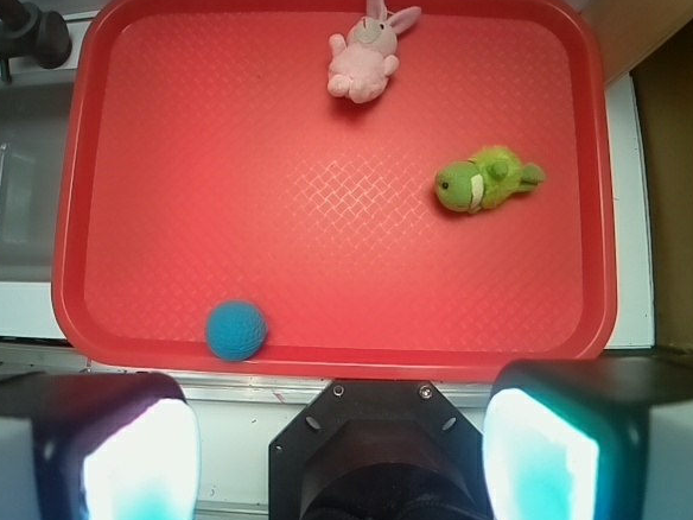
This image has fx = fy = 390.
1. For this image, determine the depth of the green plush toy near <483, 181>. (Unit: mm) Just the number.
283
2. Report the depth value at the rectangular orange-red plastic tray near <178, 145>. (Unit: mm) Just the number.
296
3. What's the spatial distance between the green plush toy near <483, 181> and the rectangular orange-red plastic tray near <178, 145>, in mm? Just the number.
232
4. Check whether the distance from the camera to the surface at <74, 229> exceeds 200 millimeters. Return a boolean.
true
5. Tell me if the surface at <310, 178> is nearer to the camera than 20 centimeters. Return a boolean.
false
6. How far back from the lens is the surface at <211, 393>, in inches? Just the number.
11.3
